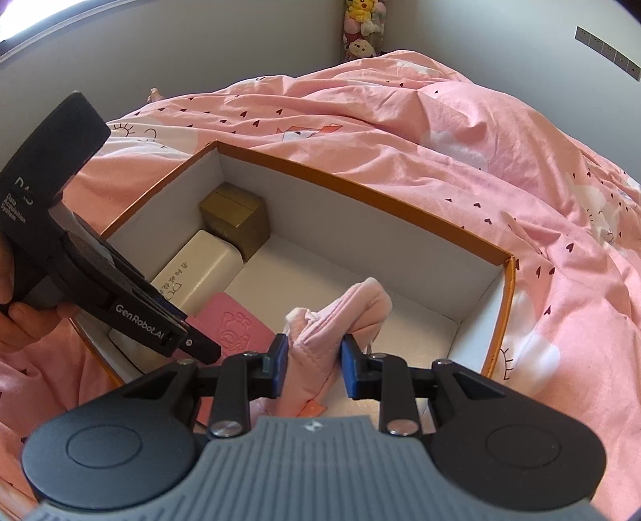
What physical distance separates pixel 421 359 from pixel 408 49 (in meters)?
2.04

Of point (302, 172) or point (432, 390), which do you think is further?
point (302, 172)

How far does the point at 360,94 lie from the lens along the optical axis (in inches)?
20.60

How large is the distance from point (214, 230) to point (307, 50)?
1749mm

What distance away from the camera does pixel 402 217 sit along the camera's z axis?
0.750ft

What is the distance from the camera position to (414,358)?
265 mm

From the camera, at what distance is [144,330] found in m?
0.13

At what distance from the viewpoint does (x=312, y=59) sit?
1553 millimetres

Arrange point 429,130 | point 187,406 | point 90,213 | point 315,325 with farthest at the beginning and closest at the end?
point 429,130
point 90,213
point 315,325
point 187,406

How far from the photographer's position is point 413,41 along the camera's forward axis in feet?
4.74

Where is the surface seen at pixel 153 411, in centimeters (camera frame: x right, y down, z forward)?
(-3.8, 3.3, 5.6)

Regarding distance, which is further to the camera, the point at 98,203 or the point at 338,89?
the point at 338,89

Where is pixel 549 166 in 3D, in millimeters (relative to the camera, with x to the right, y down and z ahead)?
(404, -179, 380)

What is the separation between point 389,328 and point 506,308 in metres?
0.13

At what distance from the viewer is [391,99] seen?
49.8cm

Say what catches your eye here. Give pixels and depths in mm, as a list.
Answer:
- pink duvet [441, 132]: 474 mm

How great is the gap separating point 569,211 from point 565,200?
0.77 inches

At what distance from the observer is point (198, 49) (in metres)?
1.05
